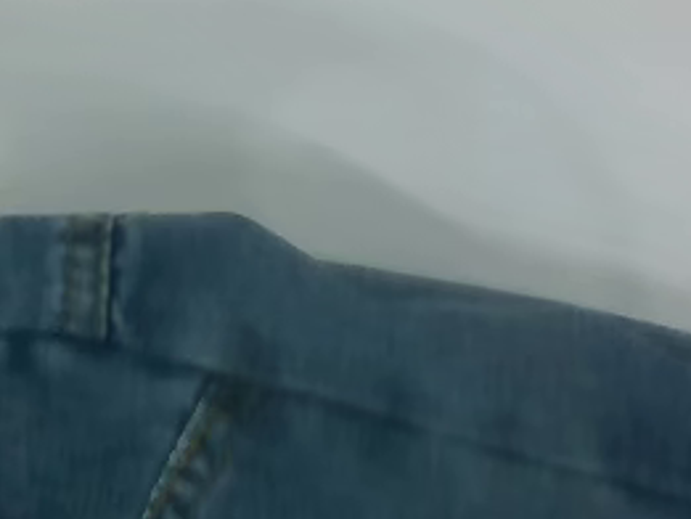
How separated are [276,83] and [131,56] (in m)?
0.035

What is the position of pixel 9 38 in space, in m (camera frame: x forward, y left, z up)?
(0.366, 0.076, 0.050)

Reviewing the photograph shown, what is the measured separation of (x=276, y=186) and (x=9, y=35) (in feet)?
0.248

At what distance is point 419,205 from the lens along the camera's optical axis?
1.093ft

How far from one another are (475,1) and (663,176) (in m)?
0.054

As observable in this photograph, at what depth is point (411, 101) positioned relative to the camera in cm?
34.0

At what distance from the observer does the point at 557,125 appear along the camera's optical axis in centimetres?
33.2

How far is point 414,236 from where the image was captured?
33.1cm

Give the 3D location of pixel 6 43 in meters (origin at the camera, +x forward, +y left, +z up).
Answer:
(0.366, 0.077, 0.049)

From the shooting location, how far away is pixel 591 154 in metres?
0.329

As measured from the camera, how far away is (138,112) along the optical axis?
35.3cm

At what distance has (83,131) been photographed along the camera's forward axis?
13.98 inches

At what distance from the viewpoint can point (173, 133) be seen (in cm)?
35.0

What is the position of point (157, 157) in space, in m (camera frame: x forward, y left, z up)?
(0.349, 0.040, 0.022)

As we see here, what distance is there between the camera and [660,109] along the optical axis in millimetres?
328
